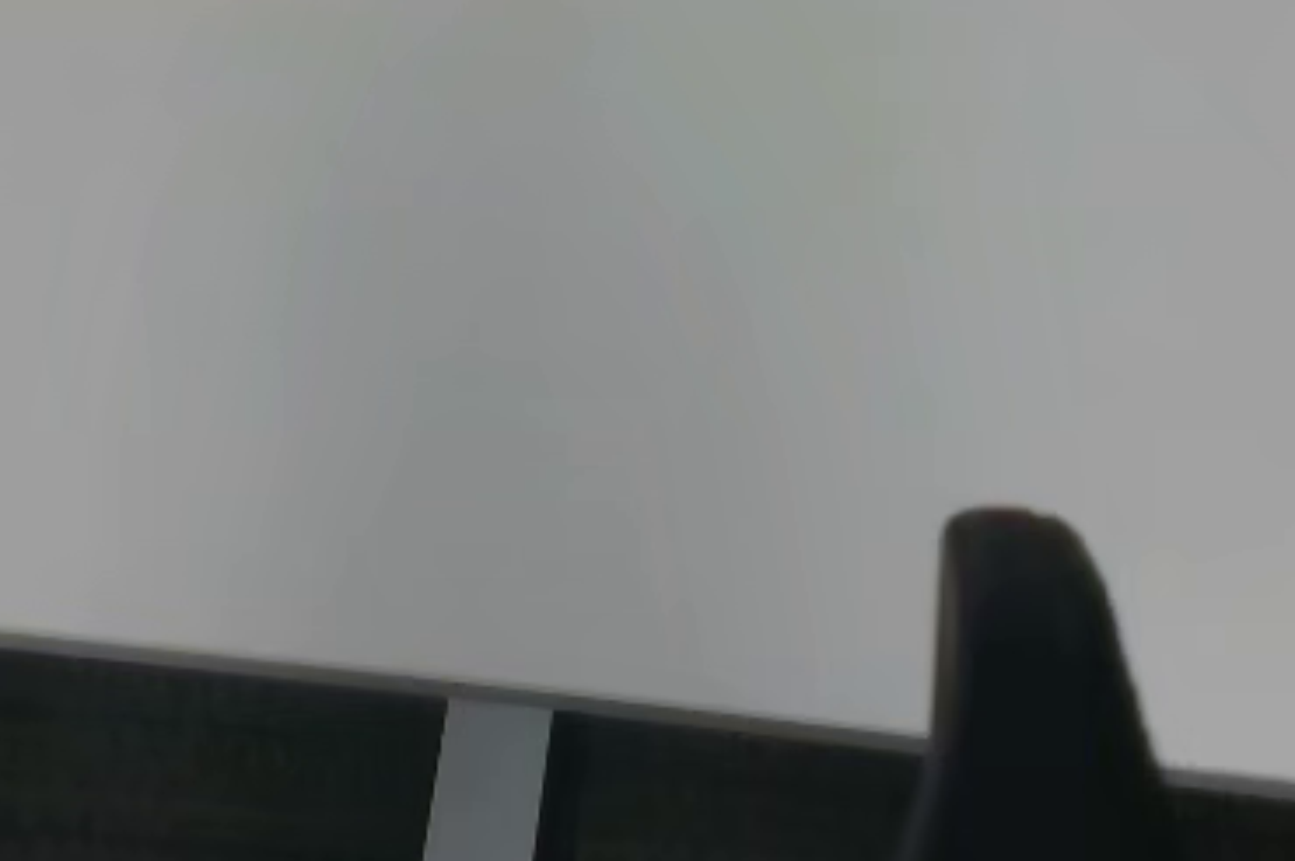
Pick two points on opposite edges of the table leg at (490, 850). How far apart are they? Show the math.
Real size ~ 5.8 cm
Edge pixels: (429, 841), (529, 857)
Apparent size = sqrt((529 - 429)**2 + (857 - 841)**2) = 101 px
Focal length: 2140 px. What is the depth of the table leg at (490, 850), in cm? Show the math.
Depth = focal length * real size / apparent size = 2140 * 5.8 / 101 = 122.9 cm
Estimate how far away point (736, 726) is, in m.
0.46
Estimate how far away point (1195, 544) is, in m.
0.47
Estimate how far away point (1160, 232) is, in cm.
50.6
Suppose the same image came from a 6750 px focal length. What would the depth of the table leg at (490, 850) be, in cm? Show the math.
Depth = focal length * real size / apparent size = 6750 * 5.8 / 101 = 387.6 cm
